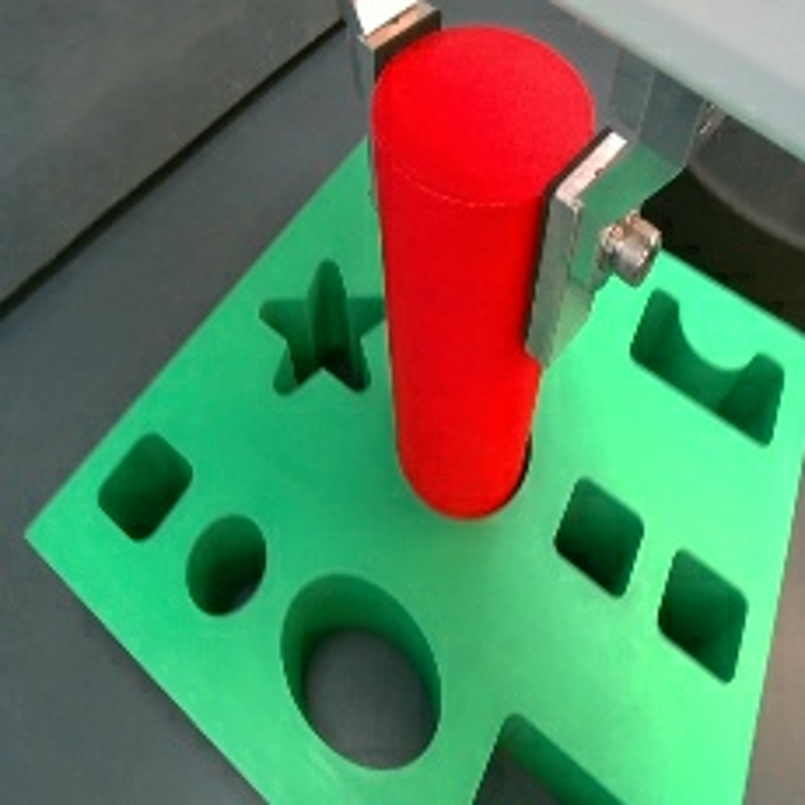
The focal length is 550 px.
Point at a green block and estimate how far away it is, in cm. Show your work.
Location: (607, 628)
Opposite edges: (130, 412), (772, 632)
Size in the image = √((772 - 130)² + (632 - 412)²) = 679 px
True size ≈ 24.0 cm
Depth = focal length × true size / size in the image = 550 × 24.0 / 679 = 19.4 cm
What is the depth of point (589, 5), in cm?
7.5
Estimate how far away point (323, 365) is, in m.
0.276
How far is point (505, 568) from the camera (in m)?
0.190
